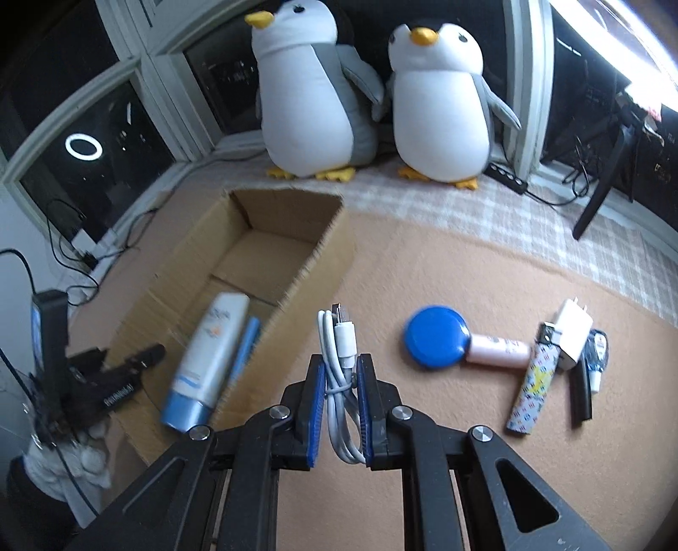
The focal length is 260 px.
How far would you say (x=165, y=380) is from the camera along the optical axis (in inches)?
8.93

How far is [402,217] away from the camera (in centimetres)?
28.2

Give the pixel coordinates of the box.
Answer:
[297,263]

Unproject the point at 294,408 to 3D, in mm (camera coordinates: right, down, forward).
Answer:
(-16, 38, 82)

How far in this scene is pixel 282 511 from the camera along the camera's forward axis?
14.9cm

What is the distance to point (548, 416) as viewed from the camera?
14.1 centimetres

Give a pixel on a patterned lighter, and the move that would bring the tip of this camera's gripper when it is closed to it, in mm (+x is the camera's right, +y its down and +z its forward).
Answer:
[534, 382], offset (138, 26, 13)

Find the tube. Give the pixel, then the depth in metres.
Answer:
[212, 356], 0.198 metres

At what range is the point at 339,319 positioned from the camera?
12.0cm

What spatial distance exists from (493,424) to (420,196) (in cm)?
25.9

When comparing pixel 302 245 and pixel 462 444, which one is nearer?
pixel 462 444

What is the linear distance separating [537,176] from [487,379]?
12.24 inches

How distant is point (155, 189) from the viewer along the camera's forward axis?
1.690 feet

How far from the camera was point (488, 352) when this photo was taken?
0.166 meters

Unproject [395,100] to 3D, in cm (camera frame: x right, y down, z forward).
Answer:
(6.4, -22.7, 24.0)

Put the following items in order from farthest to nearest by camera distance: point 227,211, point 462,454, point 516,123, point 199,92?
point 199,92, point 227,211, point 516,123, point 462,454

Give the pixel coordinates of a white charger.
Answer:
(572, 335)

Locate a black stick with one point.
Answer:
(581,394)

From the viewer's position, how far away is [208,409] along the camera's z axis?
17.7 centimetres

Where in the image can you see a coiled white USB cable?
(339, 360)

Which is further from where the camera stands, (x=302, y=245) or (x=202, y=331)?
(x=302, y=245)

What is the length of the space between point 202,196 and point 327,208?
0.340 m

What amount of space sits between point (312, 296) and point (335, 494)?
15.3 cm
